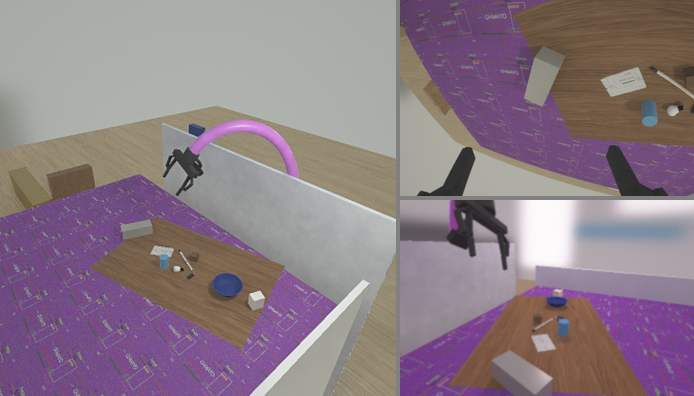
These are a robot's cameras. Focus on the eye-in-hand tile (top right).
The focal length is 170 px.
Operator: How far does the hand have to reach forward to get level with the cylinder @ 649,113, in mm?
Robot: 164 mm
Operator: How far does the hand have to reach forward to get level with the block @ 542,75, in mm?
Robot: 229 mm
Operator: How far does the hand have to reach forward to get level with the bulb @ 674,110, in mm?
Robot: 155 mm
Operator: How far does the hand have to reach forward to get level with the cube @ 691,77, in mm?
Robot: 118 mm
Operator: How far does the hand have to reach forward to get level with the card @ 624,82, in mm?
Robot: 210 mm
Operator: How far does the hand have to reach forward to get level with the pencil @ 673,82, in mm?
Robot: 155 mm
